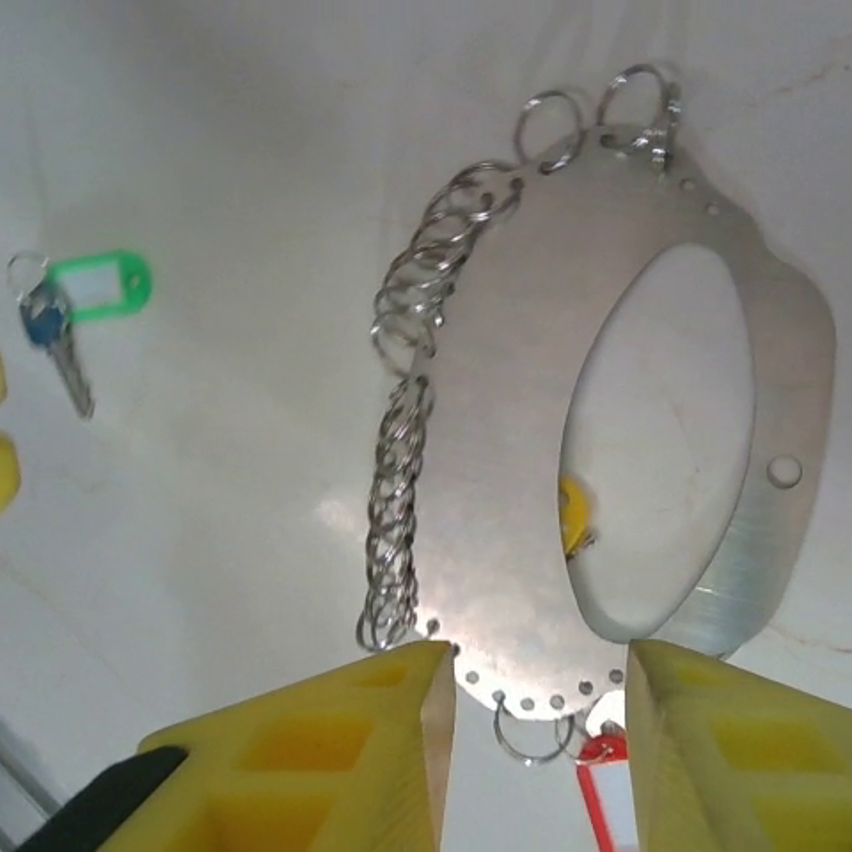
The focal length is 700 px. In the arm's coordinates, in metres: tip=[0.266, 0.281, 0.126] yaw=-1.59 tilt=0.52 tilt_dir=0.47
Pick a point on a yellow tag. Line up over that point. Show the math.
Yellow tag: at (574, 512)
Where the gripper would land: (640, 535)
Error right in the picture ≈ -0.020 m
Error up in the picture ≈ 0.007 m
Picture right, in the arm's axes = (cos(yaw), sin(yaw)) = (cos(-1.59), sin(-1.59)) = (-0.019, -1.000)
Picture up, in the arm's axes = (-sin(yaw), cos(yaw)) = (1.000, -0.019)
Move = error right × picture right + error up × picture up = -0.020 × (-0.019, -1.000) + 0.007 × (1.000, -0.019) = (0.007, 0.020) m
Target = tip + move = (0.266, 0.281) + (0.007, 0.020) = (0.273, 0.301) m
Length of the move = √(0.007² + 0.020²) = 0.021 m
Already lined up (within 0.02 m)? 0.021 ≥ 0.02, so no
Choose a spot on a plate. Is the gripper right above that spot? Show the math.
Plate: at (499, 462)
Where the gripper would land: (640, 535)
Error right in the picture ≈ -0.043 m
Error up in the picture ≈ 0.020 m
Picture right, in the arm's axes = (cos(yaw), sin(yaw)) = (cos(-1.59), sin(-1.59)) = (-0.019, -1.000)
Picture up, in the arm's axes = (-sin(yaw), cos(yaw)) = (1.000, -0.019)
Move = error right × picture right + error up × picture up = -0.043 × (-0.019, -1.000) + 0.020 × (1.000, -0.019) = (0.021, 0.043) m
Target = tip + move = (0.266, 0.281) + (0.021, 0.043) = (0.287, 0.324) m
Length of the move = √(0.021² + 0.043²) = 0.048 m
Lined up (within 0.02 m)? 0.048 ≥ 0.02, so no
